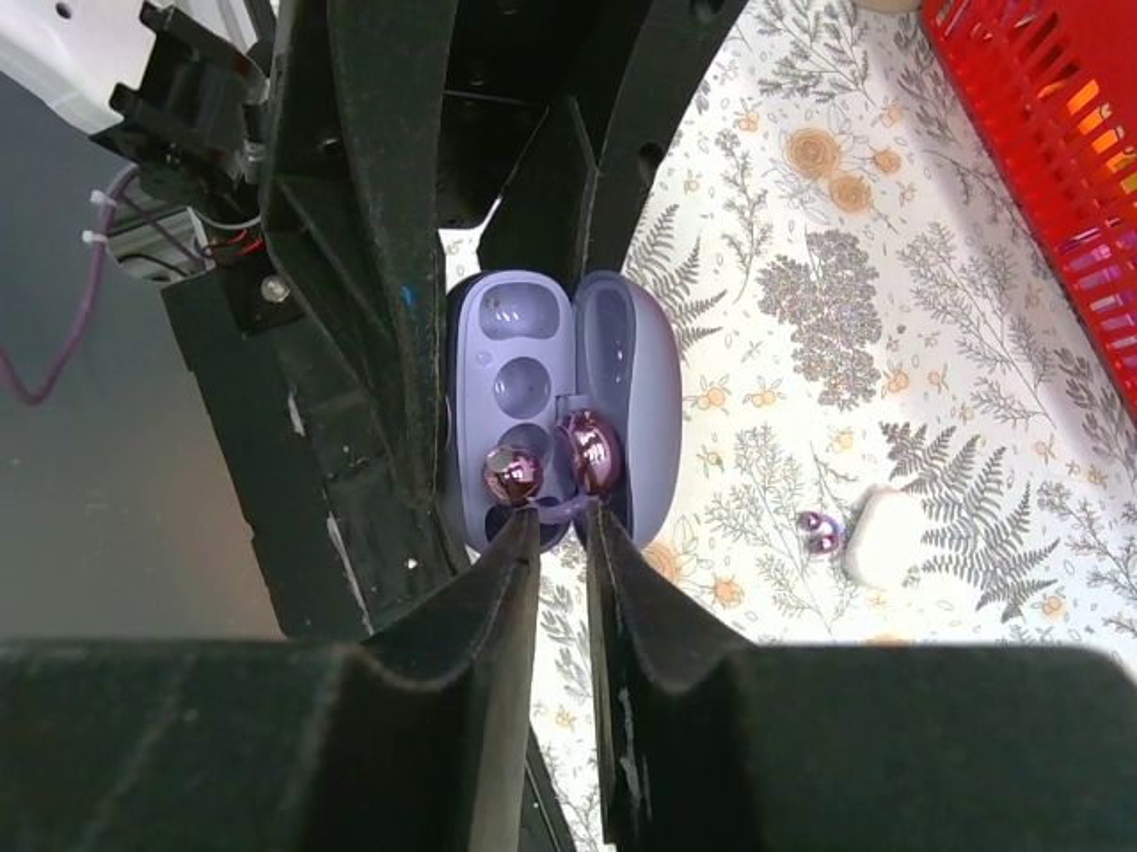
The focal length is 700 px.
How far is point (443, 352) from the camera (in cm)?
14.8
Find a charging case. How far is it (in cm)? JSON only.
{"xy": [535, 355], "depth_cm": 15.4}
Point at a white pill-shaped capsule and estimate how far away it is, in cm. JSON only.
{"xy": [882, 549], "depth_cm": 44.9}
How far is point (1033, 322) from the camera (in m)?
0.497
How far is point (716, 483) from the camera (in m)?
0.477
